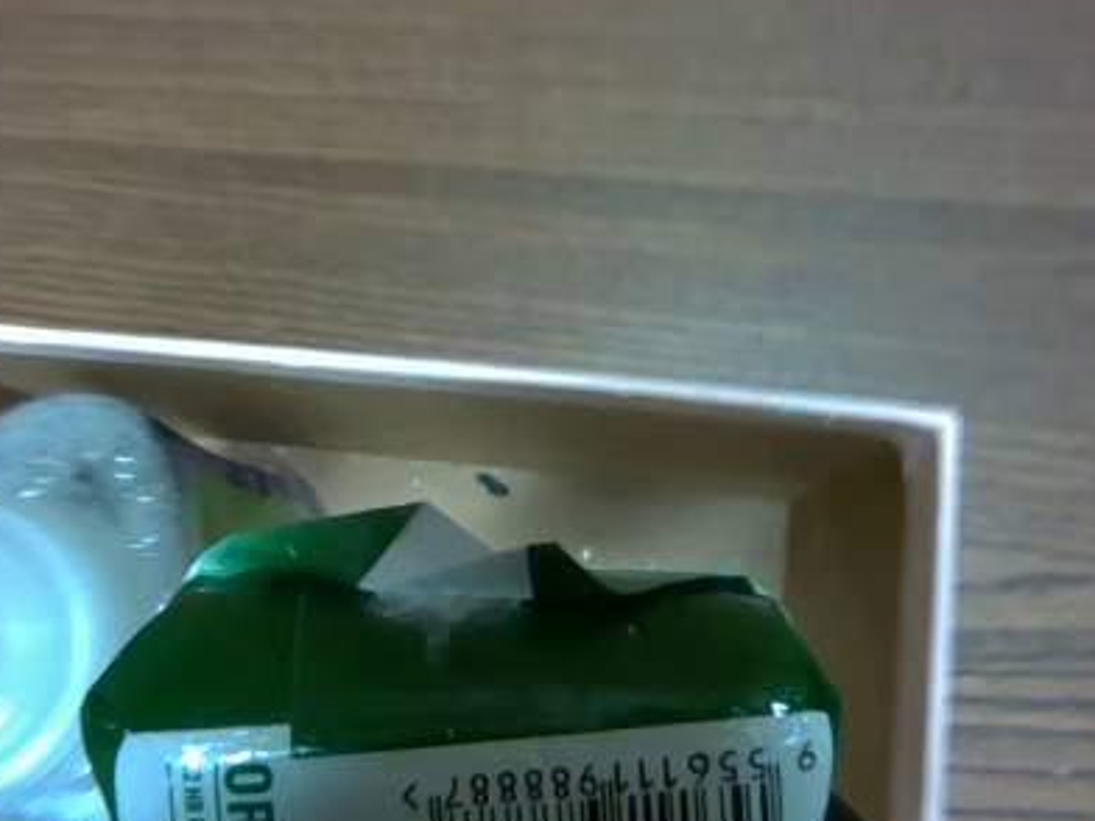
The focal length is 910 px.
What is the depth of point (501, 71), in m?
0.263
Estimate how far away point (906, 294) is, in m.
0.241
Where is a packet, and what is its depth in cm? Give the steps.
Pixel: (459, 752)
Edges: (85, 740), (833, 740)
Size in pixels = 833 - 85 = 748 px
True size ≈ 5.5 cm
Distance from the camera = focal length × true size / size in pixels = 910 × 5.5 / 748 = 6.7 cm
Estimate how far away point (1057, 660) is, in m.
0.224
